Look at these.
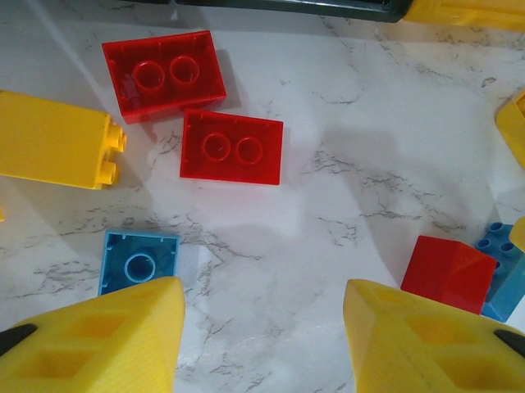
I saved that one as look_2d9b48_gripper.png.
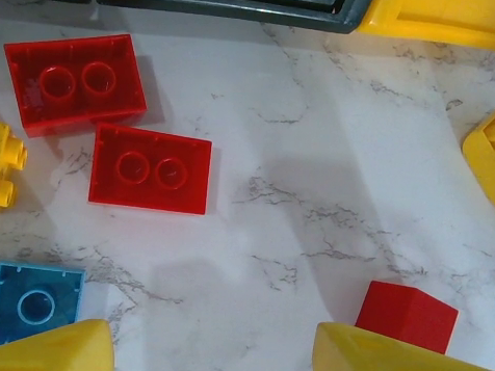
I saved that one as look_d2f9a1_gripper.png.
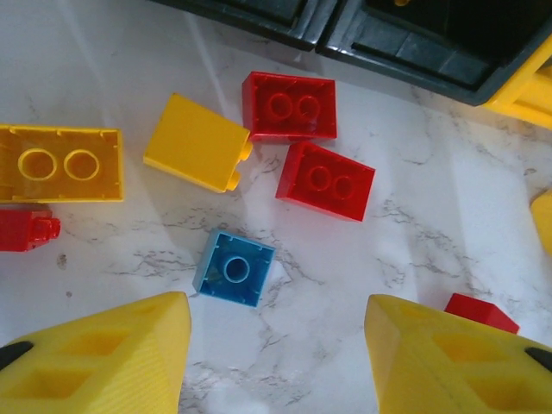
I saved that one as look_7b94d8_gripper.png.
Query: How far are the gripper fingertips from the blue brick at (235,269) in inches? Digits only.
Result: 3.0
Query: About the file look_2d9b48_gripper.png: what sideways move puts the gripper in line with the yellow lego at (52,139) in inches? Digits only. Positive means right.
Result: -3.3
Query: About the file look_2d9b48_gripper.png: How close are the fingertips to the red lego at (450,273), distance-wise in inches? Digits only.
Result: 5.4
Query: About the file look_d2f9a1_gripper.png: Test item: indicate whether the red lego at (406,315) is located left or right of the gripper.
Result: right
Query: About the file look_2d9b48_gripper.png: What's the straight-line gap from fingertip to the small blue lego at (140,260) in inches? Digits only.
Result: 2.9
